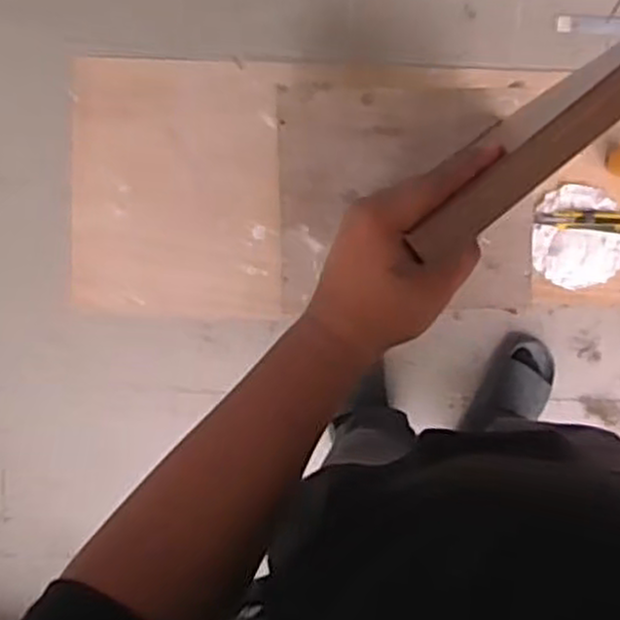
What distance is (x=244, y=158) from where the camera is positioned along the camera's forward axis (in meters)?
1.28

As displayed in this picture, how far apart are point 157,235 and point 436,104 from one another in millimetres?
545

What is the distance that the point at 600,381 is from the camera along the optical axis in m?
1.32

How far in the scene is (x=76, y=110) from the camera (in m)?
1.24

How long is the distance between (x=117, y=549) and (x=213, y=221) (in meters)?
0.93

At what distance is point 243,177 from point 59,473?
0.60 metres

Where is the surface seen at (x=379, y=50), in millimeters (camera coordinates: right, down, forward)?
(123, -461, 1319)

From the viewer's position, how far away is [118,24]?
130.4 cm

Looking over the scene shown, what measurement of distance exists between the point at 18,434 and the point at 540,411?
90.2 centimetres

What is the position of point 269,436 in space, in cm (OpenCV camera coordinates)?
(-2.3, 7.3, 44.0)

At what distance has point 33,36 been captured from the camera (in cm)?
126.7

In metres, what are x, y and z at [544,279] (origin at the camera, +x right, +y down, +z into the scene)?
(0.410, -0.053, 1.302)

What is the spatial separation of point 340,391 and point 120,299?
0.94 metres

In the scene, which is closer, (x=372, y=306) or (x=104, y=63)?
(x=372, y=306)

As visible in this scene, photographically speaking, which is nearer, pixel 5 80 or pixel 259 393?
pixel 259 393

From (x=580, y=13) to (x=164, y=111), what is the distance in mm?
727

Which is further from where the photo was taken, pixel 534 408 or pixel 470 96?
pixel 534 408

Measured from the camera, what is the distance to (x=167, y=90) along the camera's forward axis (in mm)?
1242

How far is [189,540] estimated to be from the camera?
1.391 ft

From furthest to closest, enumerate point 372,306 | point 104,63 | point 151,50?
point 151,50 > point 104,63 > point 372,306

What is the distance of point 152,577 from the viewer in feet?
1.35

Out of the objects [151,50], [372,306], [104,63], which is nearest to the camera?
[372,306]

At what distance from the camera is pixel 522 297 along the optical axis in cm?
104.1
